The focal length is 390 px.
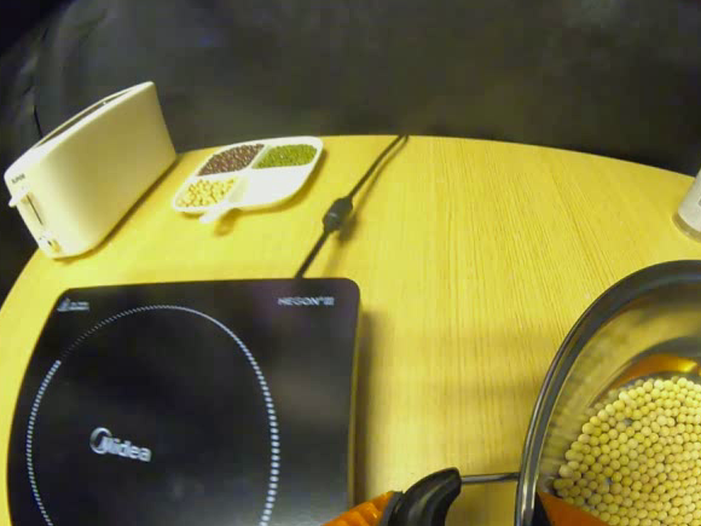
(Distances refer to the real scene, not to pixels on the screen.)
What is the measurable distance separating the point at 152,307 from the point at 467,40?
0.411 metres

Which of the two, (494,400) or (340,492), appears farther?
(494,400)

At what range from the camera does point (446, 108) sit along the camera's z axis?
435mm

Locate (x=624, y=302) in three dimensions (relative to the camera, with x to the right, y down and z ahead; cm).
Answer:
(11.1, 1.5, 12.9)

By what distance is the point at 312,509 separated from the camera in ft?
0.448

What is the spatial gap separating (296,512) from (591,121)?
0.533 m

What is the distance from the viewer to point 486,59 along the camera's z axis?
369 millimetres

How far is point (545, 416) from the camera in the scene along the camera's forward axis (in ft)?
0.346

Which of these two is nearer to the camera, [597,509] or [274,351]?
[597,509]

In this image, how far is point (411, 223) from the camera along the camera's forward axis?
1.118 ft

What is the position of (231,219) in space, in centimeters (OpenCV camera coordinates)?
(-12.2, -5.3, 37.9)

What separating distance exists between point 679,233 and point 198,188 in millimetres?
537

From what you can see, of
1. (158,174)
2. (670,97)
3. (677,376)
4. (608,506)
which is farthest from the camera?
(158,174)

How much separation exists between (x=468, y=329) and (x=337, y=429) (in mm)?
128

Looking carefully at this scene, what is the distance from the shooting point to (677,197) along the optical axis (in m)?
0.357

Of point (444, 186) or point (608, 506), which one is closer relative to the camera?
point (608, 506)

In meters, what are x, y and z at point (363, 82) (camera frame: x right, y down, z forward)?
(-0.002, -0.248, 0.424)

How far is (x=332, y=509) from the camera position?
13.5 cm

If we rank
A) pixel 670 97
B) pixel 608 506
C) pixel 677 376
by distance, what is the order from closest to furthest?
1. pixel 608 506
2. pixel 677 376
3. pixel 670 97

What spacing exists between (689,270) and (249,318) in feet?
0.783

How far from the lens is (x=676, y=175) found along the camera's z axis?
0.396 meters

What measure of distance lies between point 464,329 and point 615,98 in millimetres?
389

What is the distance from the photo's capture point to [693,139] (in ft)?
1.149
